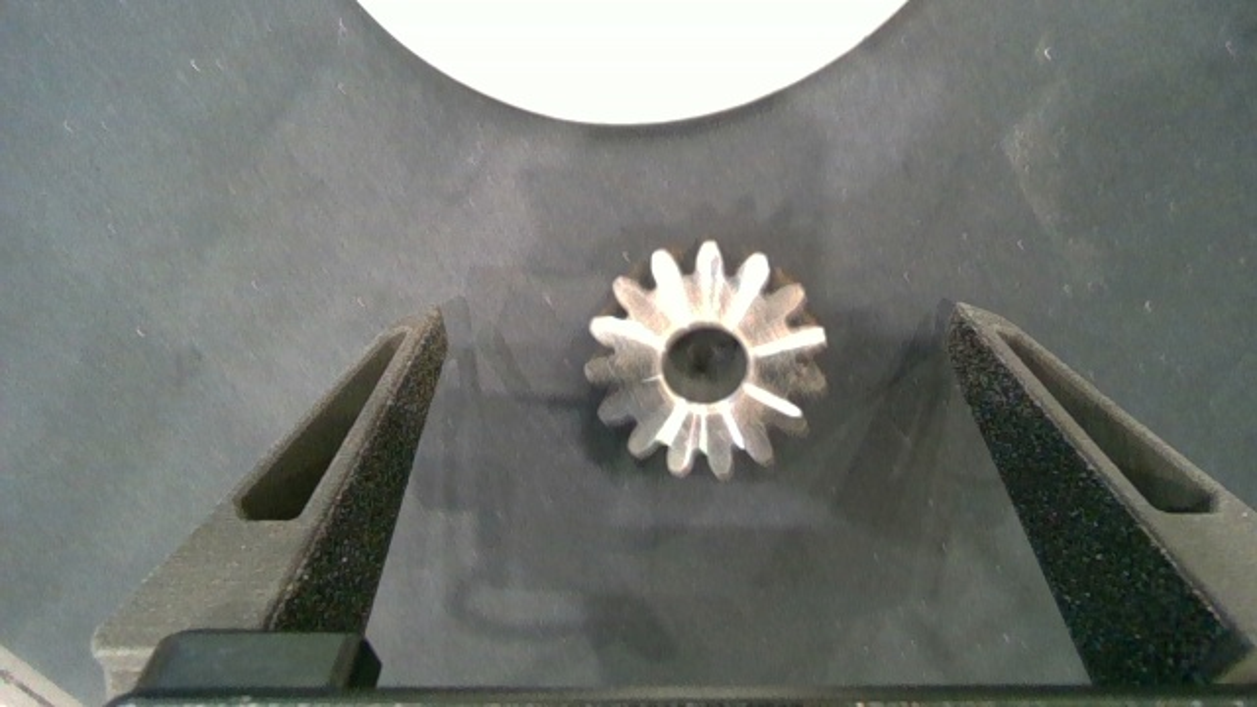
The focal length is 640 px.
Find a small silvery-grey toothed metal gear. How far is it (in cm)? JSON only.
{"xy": [704, 370], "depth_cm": 12.2}
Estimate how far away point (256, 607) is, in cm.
6.6
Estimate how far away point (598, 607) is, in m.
0.15
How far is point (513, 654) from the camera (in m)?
0.16
